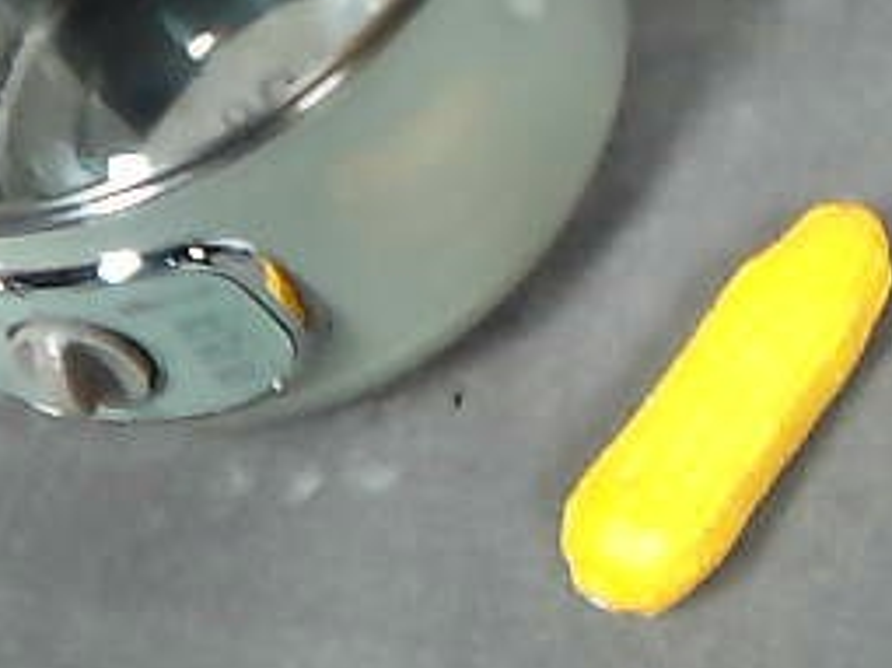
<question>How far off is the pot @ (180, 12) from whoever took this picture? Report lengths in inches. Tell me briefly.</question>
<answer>Measured from the camera, the pot @ (180, 12) is 21.7 inches away.</answer>
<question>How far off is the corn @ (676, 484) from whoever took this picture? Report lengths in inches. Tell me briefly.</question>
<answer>Measured from the camera, the corn @ (676, 484) is 16.0 inches away.</answer>
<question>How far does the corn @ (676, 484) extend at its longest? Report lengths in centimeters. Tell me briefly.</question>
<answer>The longest measurement of the corn @ (676, 484) is around 13.4 centimeters.</answer>
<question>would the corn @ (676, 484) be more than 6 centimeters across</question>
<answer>no</answer>
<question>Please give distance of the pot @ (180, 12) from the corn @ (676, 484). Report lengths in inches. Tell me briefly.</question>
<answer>Taking depth into account, the pot @ (180, 12) and the corn @ (676, 484) are 10.2 inches apart.</answer>
